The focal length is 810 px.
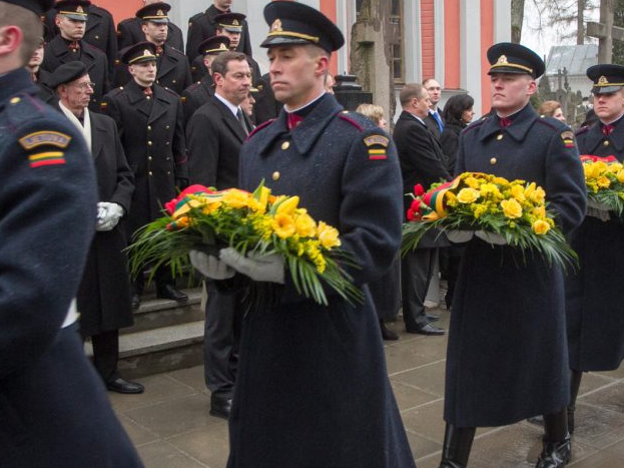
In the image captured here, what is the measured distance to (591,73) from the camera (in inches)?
211

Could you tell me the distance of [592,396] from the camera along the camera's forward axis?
558 cm

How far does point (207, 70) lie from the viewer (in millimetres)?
7765

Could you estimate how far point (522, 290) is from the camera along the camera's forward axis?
13.0ft

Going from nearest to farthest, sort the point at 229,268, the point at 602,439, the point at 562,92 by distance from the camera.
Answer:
the point at 229,268 < the point at 602,439 < the point at 562,92

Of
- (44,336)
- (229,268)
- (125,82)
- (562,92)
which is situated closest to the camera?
(44,336)

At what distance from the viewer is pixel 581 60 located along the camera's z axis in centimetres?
5707

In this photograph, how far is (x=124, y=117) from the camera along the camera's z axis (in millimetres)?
6359

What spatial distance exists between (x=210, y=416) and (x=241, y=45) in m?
5.00

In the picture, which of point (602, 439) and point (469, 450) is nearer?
point (469, 450)

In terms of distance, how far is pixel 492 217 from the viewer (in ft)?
12.0

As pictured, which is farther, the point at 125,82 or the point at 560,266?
the point at 125,82

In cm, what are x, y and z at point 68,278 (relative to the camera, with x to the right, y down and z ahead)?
(-55, 10, 185)

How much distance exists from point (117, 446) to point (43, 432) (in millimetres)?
213

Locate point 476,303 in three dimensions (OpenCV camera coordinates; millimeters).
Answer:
(823, 346, 4014)

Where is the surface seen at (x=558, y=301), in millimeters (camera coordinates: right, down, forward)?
(1260, 343, 4074)

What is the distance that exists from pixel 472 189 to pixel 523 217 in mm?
271

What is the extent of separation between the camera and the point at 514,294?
13.0ft

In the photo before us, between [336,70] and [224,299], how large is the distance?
8.44m

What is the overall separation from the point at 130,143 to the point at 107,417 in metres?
4.60

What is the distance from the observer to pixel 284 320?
2.89 meters

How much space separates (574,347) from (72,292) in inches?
148
